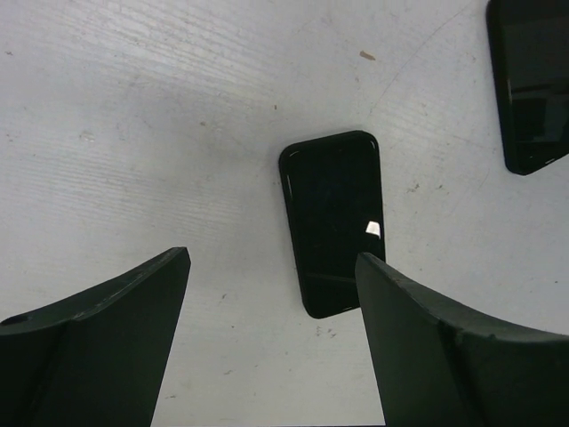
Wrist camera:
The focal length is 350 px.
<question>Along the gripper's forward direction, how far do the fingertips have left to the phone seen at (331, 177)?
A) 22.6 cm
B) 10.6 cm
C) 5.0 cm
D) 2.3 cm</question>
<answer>B</answer>
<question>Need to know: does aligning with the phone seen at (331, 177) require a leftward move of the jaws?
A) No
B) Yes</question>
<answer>A</answer>
